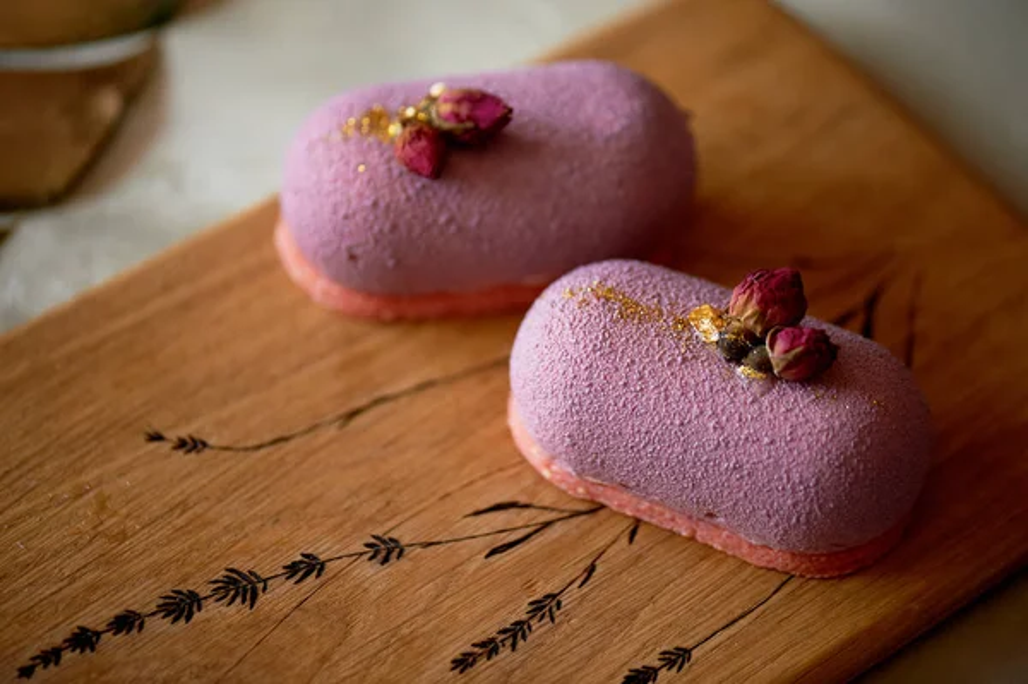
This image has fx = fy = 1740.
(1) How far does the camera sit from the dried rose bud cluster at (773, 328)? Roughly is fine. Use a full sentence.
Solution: The camera is separated from the dried rose bud cluster at (773, 328) by 0.31 meters.
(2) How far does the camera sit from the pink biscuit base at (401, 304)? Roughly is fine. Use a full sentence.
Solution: The camera is separated from the pink biscuit base at (401, 304) by 0.36 meters.
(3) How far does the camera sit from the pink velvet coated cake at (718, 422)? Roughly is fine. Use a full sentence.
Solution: The camera is separated from the pink velvet coated cake at (718, 422) by 0.31 meters.
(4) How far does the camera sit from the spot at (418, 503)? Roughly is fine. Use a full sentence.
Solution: The camera is separated from the spot at (418, 503) by 0.34 meters.
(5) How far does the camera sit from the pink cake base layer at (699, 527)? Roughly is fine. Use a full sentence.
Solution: The camera is separated from the pink cake base layer at (699, 527) by 0.33 meters.
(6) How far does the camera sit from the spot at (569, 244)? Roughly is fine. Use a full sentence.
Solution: The camera is separated from the spot at (569, 244) by 0.35 meters.
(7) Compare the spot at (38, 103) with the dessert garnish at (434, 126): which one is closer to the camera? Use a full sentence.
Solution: Comparing the spot at (38, 103) and the dessert garnish at (434, 126), the smaller distance from the camera belongs to the dessert garnish at (434, 126).
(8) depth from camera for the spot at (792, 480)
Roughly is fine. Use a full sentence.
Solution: The estimated depth of the spot at (792, 480) from the camera is 0.31 meters.
